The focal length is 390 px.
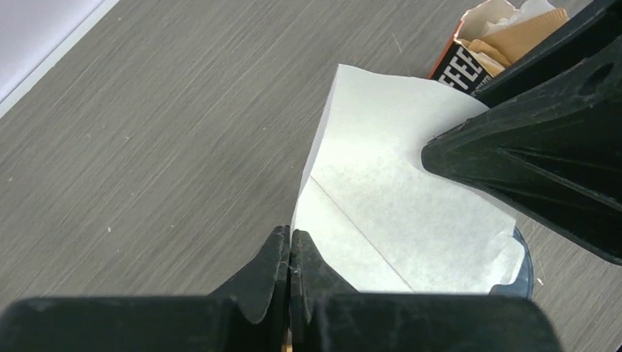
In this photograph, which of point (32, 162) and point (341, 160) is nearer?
point (341, 160)

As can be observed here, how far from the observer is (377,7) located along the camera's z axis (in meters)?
0.486

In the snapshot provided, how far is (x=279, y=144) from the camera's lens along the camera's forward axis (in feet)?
1.485

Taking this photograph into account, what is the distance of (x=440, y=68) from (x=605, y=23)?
0.266 m

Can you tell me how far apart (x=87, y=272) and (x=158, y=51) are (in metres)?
0.283

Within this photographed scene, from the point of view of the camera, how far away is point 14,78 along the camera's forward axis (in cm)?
48.0

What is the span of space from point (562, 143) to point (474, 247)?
0.062 meters

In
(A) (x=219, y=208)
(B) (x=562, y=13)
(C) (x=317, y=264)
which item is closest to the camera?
(C) (x=317, y=264)

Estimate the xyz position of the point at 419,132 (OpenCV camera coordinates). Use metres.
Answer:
(0.043, -0.017, 0.154)

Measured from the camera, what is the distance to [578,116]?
4.47 inches

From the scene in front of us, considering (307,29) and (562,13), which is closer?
(562,13)

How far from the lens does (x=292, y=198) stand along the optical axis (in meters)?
0.440

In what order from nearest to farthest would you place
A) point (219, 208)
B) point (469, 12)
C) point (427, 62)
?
1. point (469, 12)
2. point (219, 208)
3. point (427, 62)

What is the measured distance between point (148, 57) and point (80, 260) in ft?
0.856

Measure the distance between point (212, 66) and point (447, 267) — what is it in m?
0.398

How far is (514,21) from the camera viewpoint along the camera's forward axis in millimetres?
308

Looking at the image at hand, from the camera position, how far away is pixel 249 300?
7.8 cm

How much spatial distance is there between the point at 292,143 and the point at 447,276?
12.04 inches

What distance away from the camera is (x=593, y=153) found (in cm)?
12.0

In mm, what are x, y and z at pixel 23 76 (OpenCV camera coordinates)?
(-372, -129, 482)

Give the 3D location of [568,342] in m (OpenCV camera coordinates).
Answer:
(0.266, 0.172, 0.397)

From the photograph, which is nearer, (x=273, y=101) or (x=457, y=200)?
(x=457, y=200)

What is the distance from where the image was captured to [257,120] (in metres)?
0.460
